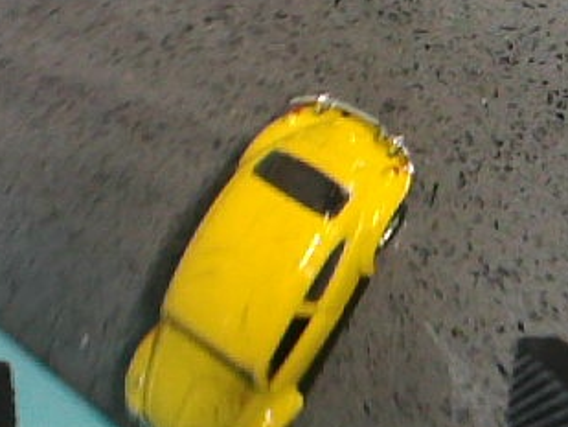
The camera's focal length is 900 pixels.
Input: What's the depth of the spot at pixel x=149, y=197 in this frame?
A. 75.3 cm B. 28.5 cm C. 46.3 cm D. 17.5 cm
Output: B
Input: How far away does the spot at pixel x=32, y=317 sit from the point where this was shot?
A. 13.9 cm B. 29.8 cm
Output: B
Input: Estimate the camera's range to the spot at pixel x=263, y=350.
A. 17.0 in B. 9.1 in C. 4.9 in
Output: B
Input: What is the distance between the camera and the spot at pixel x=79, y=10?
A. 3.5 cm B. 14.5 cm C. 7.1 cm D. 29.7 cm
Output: D
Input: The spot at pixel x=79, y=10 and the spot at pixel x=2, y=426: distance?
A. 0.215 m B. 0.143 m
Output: A
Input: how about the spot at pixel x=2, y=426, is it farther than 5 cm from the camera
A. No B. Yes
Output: B
